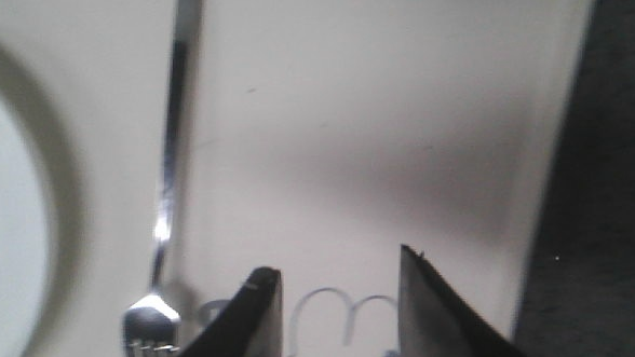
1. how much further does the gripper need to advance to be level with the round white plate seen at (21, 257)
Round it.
It's 10 centimeters.
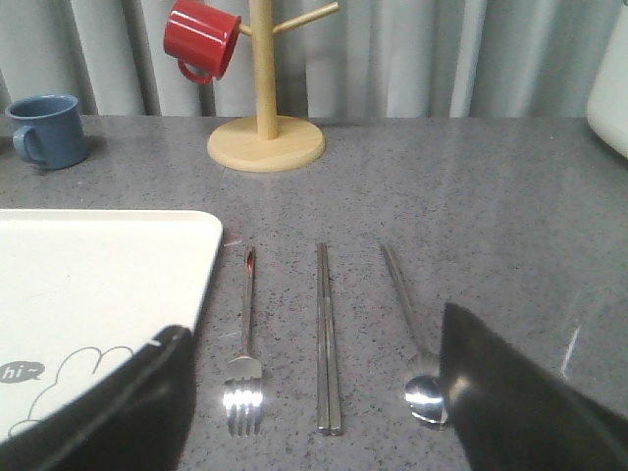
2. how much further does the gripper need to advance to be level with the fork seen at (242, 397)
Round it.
It's 15 centimeters.
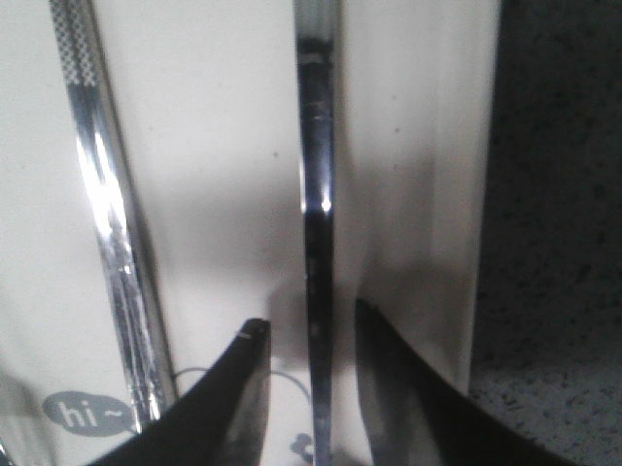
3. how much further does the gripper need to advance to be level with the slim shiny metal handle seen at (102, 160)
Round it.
It's 2 centimeters.
